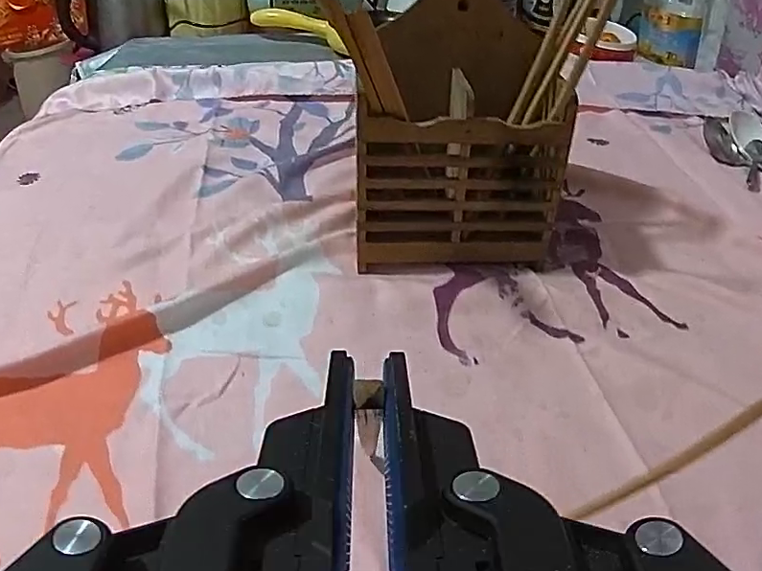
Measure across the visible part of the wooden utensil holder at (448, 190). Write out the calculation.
True size: about 14.4 cm
Opposite edges: (357, 183), (563, 183)
Size in pixels = 563 - 357 = 206 px
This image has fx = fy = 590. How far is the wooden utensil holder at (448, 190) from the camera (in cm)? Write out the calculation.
Distance from the camera = focal length * true size / size in pixels = 590 * 14.4 / 206 = 41.2 cm
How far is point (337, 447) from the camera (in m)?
0.09
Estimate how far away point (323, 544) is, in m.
0.07
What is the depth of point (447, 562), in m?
0.07
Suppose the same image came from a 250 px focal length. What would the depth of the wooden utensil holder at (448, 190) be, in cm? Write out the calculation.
Distance from the camera = focal length * true size / size in pixels = 250 * 14.4 / 206 = 17.5 cm
